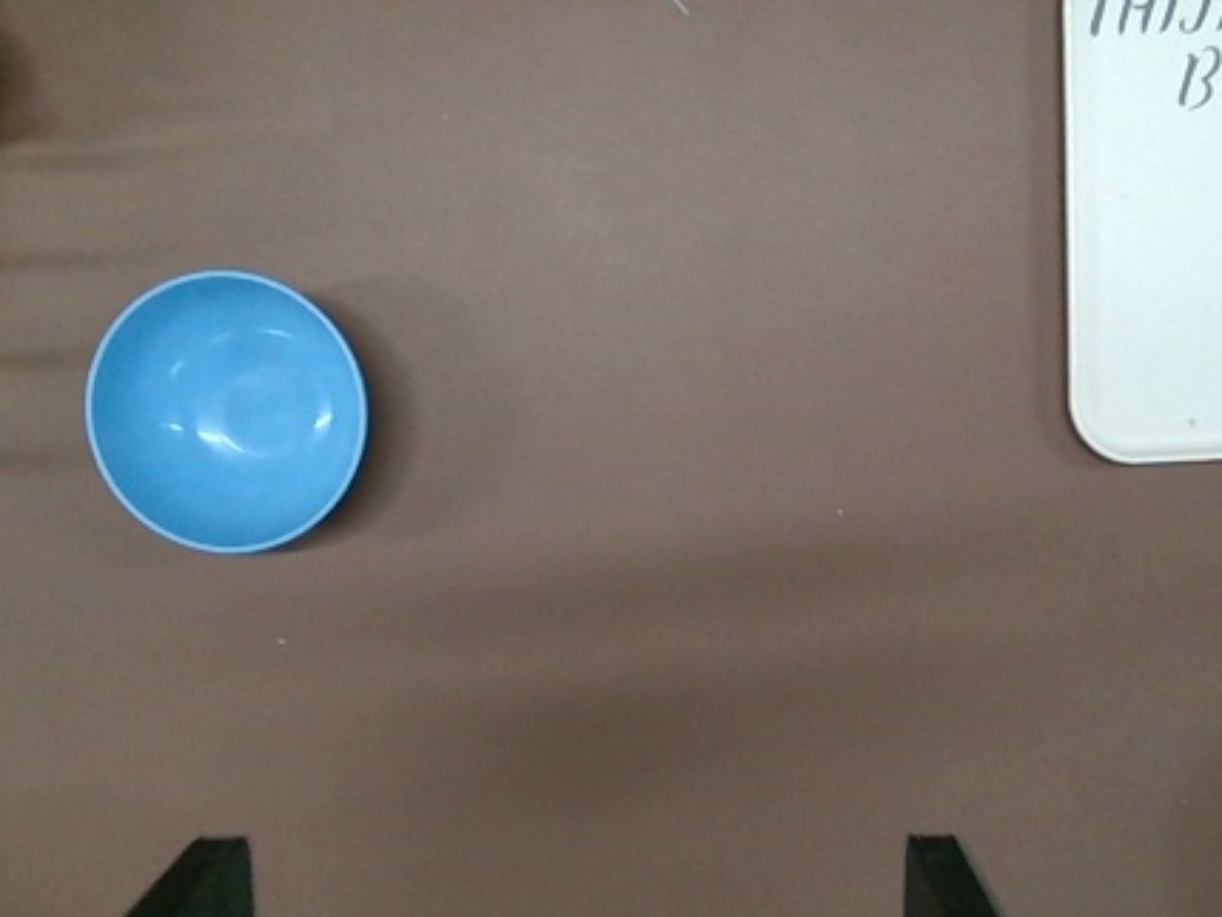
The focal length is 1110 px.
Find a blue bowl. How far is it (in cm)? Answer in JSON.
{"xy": [223, 385], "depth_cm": 55.7}
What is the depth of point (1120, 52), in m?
0.551
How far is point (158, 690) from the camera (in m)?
0.584
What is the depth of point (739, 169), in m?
0.558
